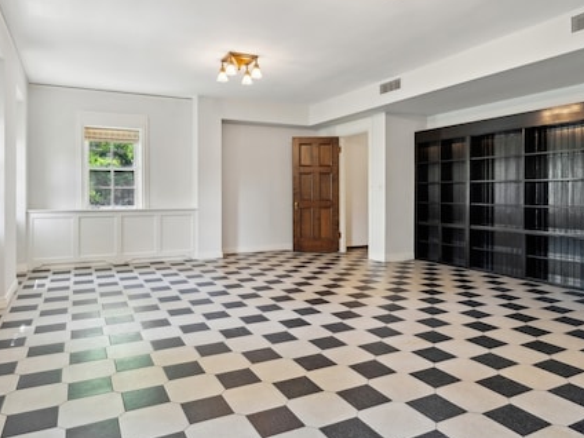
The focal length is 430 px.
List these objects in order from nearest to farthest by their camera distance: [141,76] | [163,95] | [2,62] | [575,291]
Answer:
1. [2,62]
2. [575,291]
3. [141,76]
4. [163,95]

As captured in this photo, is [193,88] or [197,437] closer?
[197,437]

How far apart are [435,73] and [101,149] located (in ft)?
17.5

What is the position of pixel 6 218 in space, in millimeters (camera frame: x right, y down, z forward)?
(-2891, -13, 4333)

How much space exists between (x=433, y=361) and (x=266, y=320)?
154 cm

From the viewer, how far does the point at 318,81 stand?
641cm

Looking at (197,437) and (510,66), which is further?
(510,66)

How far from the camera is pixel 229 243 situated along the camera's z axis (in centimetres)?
816

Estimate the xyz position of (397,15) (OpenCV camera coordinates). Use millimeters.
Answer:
(1005, -1944, 3990)

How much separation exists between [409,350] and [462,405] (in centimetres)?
79

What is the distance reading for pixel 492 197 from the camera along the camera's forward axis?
20.7ft

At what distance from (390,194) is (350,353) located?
4.45 meters

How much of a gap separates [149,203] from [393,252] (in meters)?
4.26

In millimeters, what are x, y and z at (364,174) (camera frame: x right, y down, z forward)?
(1568, -984, 9248)

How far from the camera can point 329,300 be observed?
15.1 feet

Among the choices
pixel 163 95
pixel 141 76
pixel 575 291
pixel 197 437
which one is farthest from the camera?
pixel 163 95

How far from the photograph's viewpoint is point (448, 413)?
2281 millimetres

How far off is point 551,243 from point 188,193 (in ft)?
18.8

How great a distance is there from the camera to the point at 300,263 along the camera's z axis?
7054 millimetres

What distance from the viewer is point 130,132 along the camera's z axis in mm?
7246

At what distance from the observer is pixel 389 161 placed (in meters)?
7.08

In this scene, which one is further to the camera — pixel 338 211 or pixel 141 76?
pixel 338 211

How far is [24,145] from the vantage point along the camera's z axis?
228 inches
